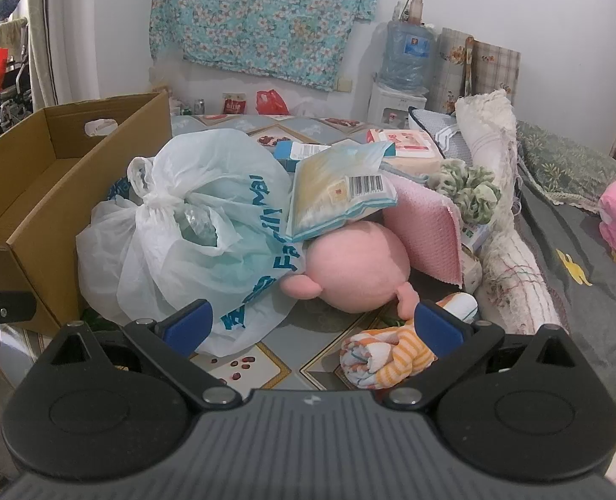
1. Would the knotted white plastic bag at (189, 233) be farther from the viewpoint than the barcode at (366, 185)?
no
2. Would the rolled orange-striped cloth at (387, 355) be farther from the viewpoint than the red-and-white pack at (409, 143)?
no
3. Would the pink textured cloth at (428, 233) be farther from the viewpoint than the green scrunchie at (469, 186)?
no
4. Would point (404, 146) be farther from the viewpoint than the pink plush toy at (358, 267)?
yes
